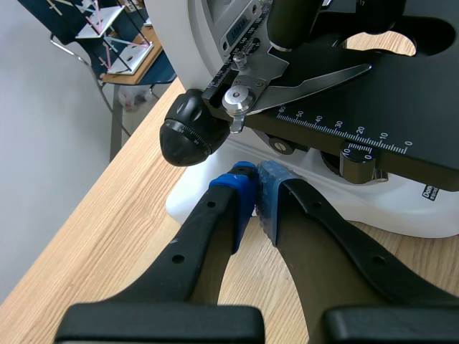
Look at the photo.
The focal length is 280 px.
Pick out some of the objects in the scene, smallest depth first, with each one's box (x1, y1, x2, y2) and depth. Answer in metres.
- white microscope: [145, 0, 459, 237], 0.122 m
- blue chair: [18, 0, 176, 136], 1.039 m
- wooden board: [102, 26, 163, 85], 1.190 m
- clear plastic bag: [118, 85, 156, 113], 1.814 m

